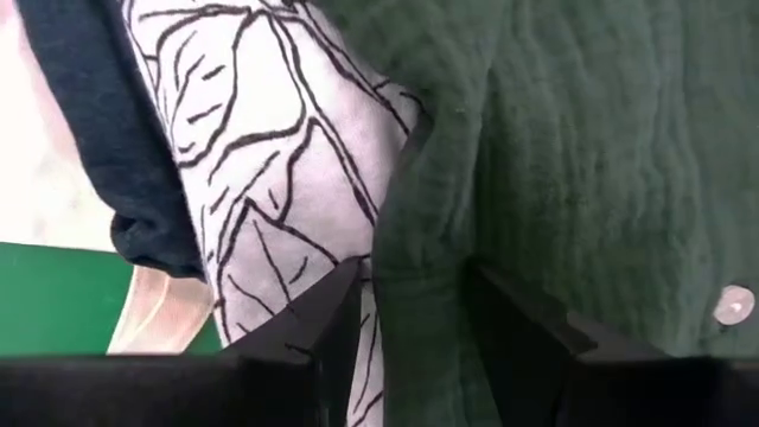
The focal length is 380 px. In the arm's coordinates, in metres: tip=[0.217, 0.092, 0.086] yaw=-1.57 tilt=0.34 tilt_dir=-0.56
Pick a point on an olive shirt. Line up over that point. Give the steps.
Olive shirt: pixel (421, 239)
Where the gripper would land: (414, 279)
Offset right in the picture ~ -0.002 m
Offset up in the picture ~ 0.014 m
Picture right, in the arm's axes = (cos(yaw), sin(yaw)) = (cos(-1.57), sin(-1.57)) = (0.001, -1.000)
Picture up, in the arm's axes = (-sin(yaw), cos(yaw)) = (1.000, 0.001)
Move = offset right * picture right + offset up * picture up = -0.002 * (0.001, -1.000) + 0.014 * (1.000, 0.001) = (0.014, 0.002) m
Target = tip + move = (0.217, 0.092) + (0.014, 0.002) = (0.231, 0.094) m
Distance to move = sqrt(0.014**2 + 0.002**2) = 0.014 m
Lined up before moving (within 0.02 m)? 0.014 < 0.02, so yes
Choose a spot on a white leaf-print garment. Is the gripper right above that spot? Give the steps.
White leaf-print garment: pixel (274, 155)
Where the gripper would land: (414, 279)
Offset right in the picture ~ -0.037 m
Offset up in the picture ~ 0.034 m
Picture right, in the arm's axes = (cos(yaw), sin(yaw)) = (cos(-1.57), sin(-1.57)) = (0.001, -1.000)
Picture up, in the arm's axes = (-sin(yaw), cos(yaw)) = (1.000, 0.001)
Move = offset right * picture right + offset up * picture up = -0.037 * (0.001, -1.000) + 0.034 * (1.000, 0.001) = (0.034, 0.037) m
Target = tip + move = (0.217, 0.092) + (0.034, 0.037) = (0.251, 0.129) m
Distance to move = sqrt(0.034**2 + 0.037**2) = 0.050 m
Lined up (within 0.02 m)? 0.050 >= 0.02, so no
